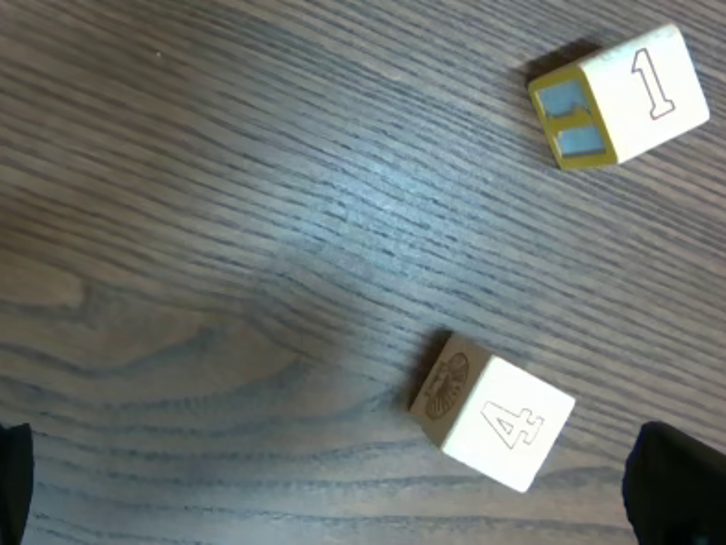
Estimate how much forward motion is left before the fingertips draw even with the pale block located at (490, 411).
0.055 m
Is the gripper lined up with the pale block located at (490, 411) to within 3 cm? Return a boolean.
false
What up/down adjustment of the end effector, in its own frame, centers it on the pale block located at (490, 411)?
down by 0.040 m
